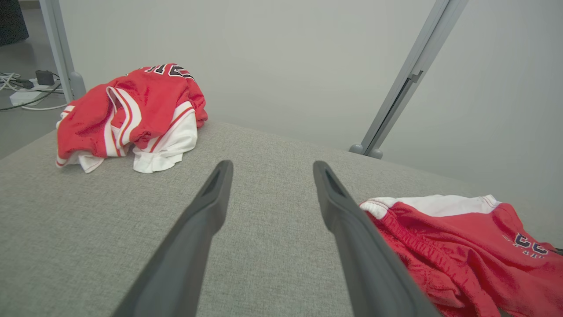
> Point (x=386, y=159) closer than 0.4 metres to the lens?
no
> Point (x=268, y=21) closer than 1.1 metres to the lens?
yes
> Point (x=168, y=89) closer than 0.2 metres to the lens?
no
> Point (x=447, y=273) closer than 0.076 metres to the lens?
no
> Point (x=150, y=20) closer than 0.4 metres to the lens?
no
> Point (x=317, y=278) closer than 0.12 metres to the lens?
no
> Point (x=268, y=21) and point (x=506, y=53): distance (metres)? Tell me briefly.
Roughly 0.610 metres.
> Along the viewing direction, how far away is point (x=506, y=53) (metres)? Tell me briefly.
Somewhere near 0.514 metres.
